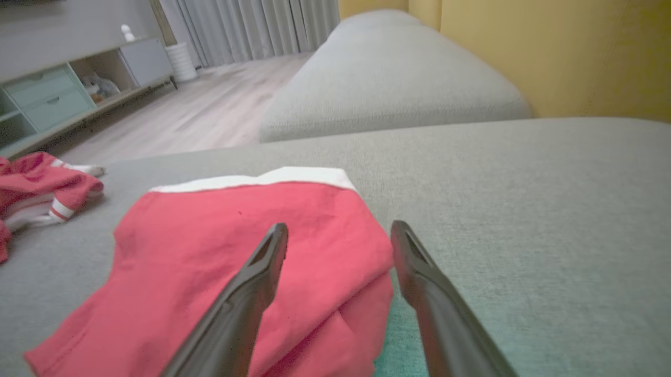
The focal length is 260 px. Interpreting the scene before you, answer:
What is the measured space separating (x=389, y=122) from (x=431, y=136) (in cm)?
20.3

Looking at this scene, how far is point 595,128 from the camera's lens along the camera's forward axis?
28.2 cm

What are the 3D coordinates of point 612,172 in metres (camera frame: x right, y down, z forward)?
(0.232, -0.032, 0.208)

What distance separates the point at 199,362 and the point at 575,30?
2.005 feet

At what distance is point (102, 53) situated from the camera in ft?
6.524

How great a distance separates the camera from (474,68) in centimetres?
56.1

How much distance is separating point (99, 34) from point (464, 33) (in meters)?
2.904

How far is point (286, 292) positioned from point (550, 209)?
0.630 feet

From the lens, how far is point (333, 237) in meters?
0.151

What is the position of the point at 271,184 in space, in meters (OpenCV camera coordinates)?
(-0.046, -0.019, 0.185)

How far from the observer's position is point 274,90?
1982 mm

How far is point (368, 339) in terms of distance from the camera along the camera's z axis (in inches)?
4.80

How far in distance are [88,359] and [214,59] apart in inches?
160.63

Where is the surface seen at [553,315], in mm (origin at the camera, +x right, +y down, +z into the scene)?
(111, 54, 129)

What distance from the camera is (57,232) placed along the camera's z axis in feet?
0.821

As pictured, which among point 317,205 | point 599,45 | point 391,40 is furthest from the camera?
point 391,40

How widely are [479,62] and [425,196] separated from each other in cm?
58.3

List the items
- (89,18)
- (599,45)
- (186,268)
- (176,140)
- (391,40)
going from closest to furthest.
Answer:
(186,268) → (599,45) → (391,40) → (176,140) → (89,18)

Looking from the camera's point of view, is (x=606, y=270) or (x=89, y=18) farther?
(x=89, y=18)

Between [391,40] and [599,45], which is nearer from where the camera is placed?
[599,45]

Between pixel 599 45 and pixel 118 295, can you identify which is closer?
pixel 118 295

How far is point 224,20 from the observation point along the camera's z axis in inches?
119.56

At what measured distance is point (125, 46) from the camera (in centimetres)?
202.2
